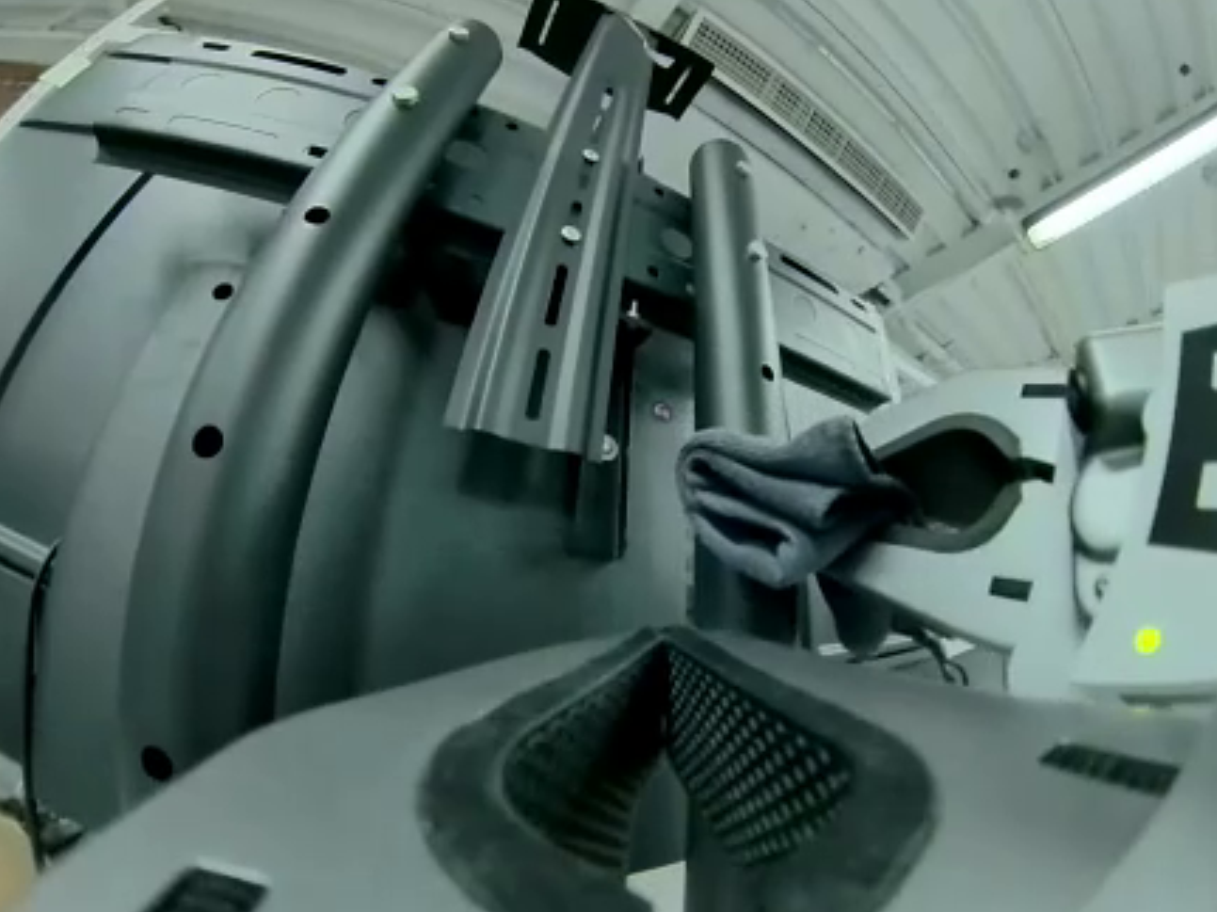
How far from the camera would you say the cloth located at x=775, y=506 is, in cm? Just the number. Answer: 13.1
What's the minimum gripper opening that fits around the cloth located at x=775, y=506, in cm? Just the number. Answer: 4.8
